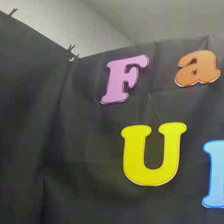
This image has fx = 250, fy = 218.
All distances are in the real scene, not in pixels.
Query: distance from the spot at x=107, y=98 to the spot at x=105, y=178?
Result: 0.49 metres
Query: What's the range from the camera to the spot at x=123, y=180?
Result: 1.06 metres
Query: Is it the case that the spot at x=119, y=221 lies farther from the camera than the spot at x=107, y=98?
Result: no
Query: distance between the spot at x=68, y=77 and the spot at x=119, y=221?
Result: 1.03 metres
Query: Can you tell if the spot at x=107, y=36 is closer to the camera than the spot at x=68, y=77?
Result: no
